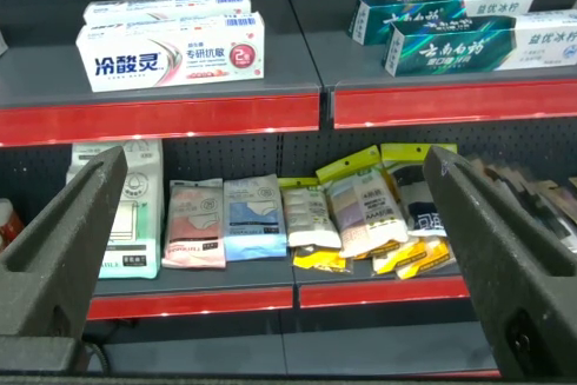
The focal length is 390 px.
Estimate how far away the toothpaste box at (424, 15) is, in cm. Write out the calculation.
Actual size: about 22.2 cm
Edge pixels: (351, 21), (529, 8)
Apparent size = sqrt((529 - 351)^2 + (21 - 8)^2) = 178 px
Depth = focal length * actual size / apparent size = 390 * 22.2 / 178 = 48.6 cm
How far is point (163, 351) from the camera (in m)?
1.016
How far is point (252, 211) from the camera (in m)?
0.778
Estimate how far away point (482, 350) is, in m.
1.025
